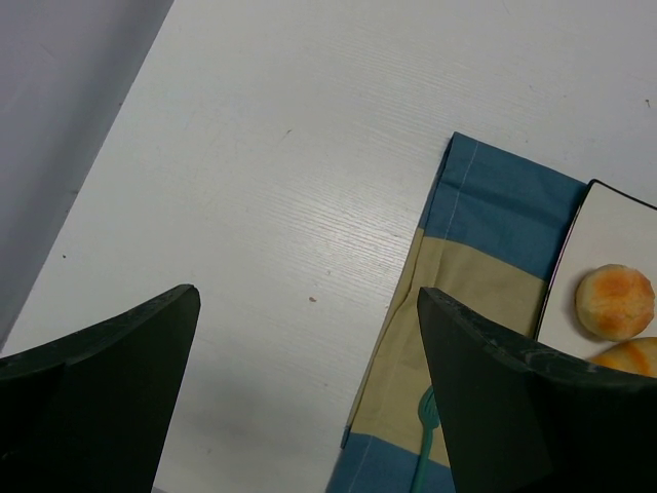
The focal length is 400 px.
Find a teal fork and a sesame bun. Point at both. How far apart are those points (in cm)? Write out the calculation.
Teal fork: pixel (427, 411), depth: about 36.9 cm
Sesame bun: pixel (614, 297), depth: about 34.7 cm
Offset across the image: about 19.0 cm
Depth offset = 36.9 - 34.7 = 2.2 cm
Distance = sqrt(offset across the image^2 + depth offset^2) = sqrt(19.0^2 + 2.2^2) = 19.1 cm
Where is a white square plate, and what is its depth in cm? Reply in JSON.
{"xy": [614, 226], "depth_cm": 38.6}
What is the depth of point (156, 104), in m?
0.410
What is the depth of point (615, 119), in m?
0.419
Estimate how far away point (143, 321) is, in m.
0.104
